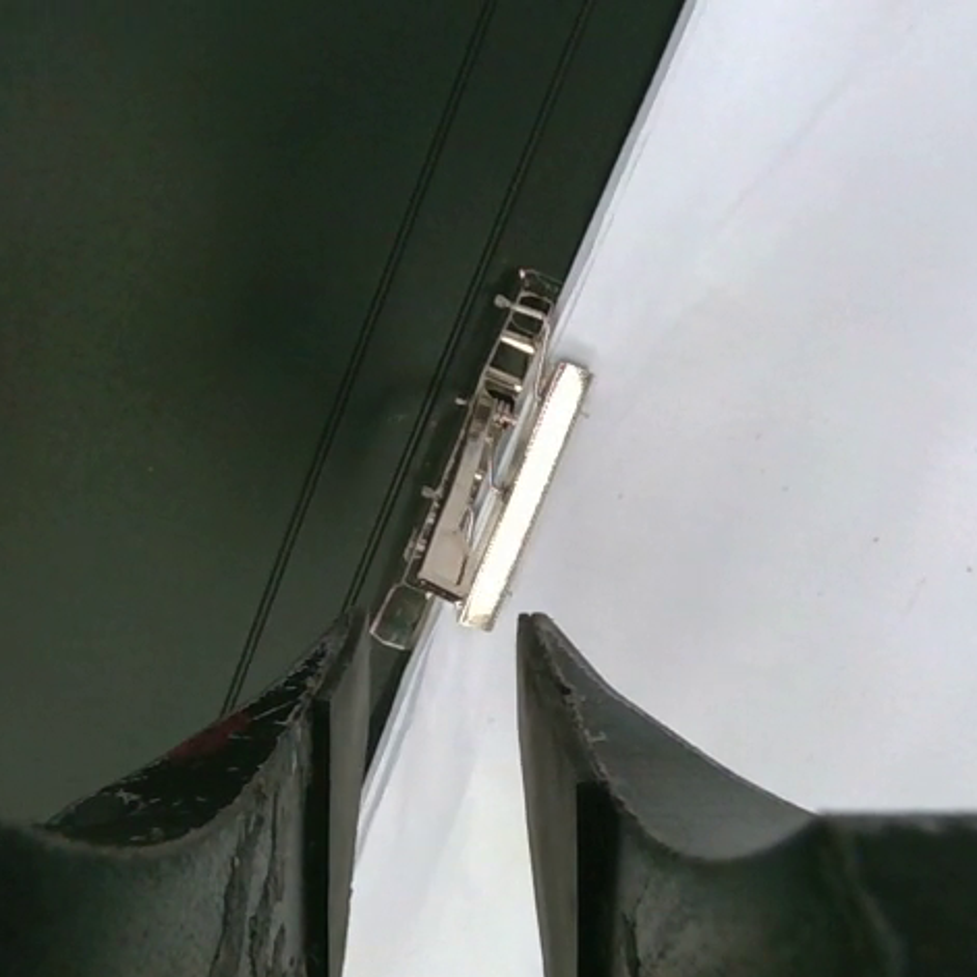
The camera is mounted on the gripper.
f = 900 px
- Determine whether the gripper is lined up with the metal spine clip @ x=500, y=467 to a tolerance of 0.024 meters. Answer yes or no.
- no
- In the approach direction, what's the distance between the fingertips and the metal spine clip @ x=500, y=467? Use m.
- 0.071 meters from the fingertips.
